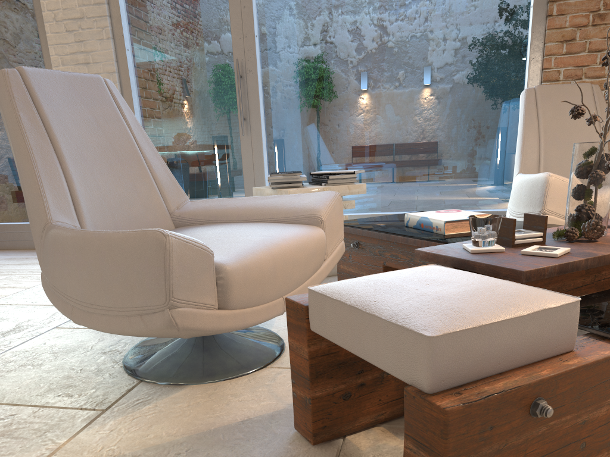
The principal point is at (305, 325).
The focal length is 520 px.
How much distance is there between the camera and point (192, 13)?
3.74 m

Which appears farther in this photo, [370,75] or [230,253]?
[370,75]

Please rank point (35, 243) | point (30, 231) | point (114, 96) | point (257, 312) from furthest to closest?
point (30, 231) → point (114, 96) → point (35, 243) → point (257, 312)

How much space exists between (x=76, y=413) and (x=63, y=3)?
3.69 meters

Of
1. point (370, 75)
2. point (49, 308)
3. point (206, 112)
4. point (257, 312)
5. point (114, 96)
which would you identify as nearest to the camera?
point (257, 312)

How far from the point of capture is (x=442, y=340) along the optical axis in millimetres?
795

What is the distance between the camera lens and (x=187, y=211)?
207 centimetres

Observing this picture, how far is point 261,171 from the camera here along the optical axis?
3.93m

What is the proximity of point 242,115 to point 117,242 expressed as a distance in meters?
2.84

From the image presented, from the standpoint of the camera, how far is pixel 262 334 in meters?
1.96

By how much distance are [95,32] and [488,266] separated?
3.80 metres

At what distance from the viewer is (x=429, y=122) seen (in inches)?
143

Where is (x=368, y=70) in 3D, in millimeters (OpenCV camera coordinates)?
(441, -1773, 3611)

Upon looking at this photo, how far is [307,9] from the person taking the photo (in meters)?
3.58

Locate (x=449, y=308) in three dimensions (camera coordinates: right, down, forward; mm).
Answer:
(241, -28, 868)

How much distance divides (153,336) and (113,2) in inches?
140

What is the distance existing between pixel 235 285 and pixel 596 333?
2.84ft

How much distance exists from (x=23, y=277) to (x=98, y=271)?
2483 mm

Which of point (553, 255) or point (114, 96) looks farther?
point (114, 96)

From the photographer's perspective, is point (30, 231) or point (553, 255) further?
point (30, 231)

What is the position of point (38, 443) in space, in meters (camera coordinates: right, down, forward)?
(-0.69, 0.30, 1.33)

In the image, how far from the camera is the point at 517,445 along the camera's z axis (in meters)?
0.87

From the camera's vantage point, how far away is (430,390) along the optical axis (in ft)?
2.67
